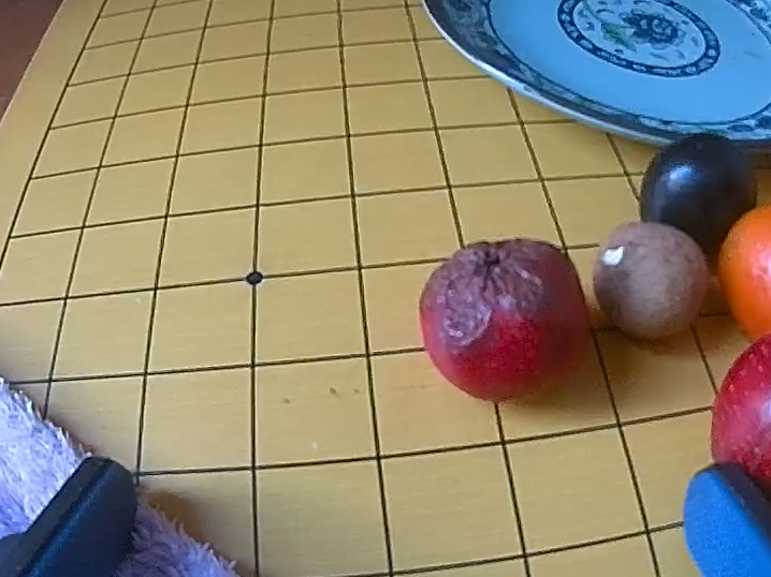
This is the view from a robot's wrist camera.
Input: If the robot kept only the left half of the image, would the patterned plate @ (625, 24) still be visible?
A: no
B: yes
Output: A: no
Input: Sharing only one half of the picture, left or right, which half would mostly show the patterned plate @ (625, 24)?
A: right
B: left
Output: A: right
